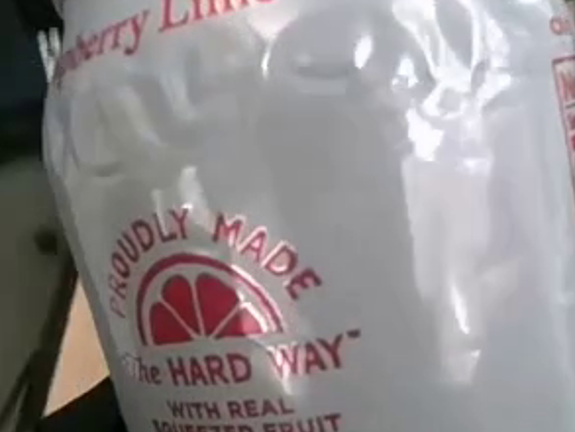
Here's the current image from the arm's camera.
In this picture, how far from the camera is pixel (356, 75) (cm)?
5.8
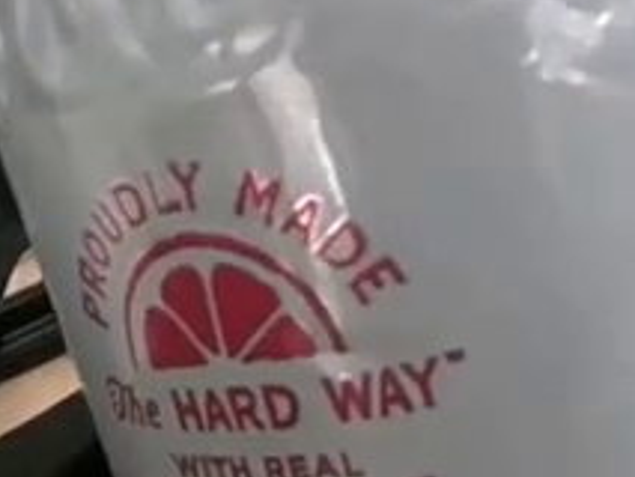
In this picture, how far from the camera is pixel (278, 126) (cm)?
6.1
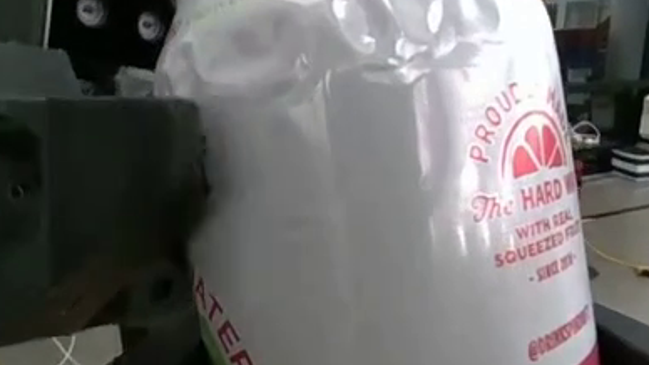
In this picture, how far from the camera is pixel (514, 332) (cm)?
6.6
